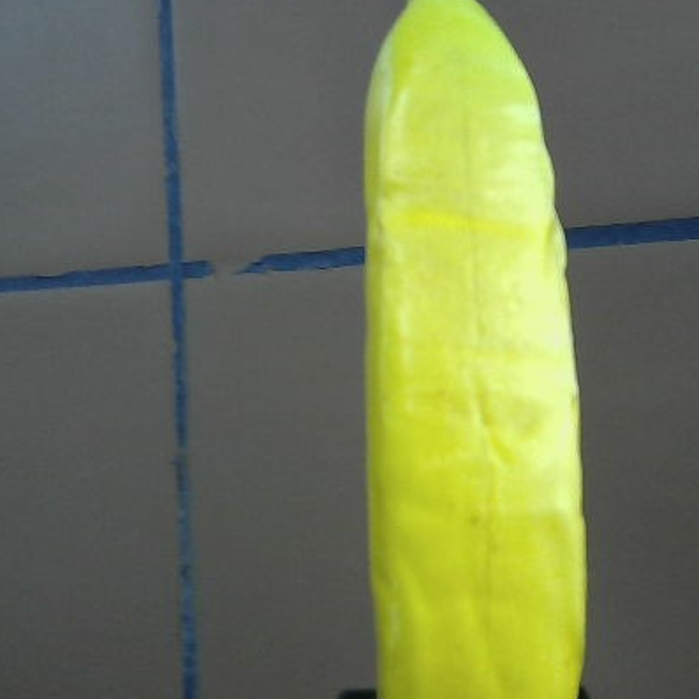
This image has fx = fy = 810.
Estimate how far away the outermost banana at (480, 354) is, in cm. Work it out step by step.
True span ≈ 3.2 cm
Opposite edges: (367, 358), (571, 351)
Apparent span = √((571 − 367)² + (358 − 351)²) = 204 px
Depth = focal length × true span / apparent span = 810 × 3.2 / 204 = 12.7 cm
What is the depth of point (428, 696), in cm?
11.5
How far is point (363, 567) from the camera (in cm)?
43.2
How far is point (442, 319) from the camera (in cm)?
12.5
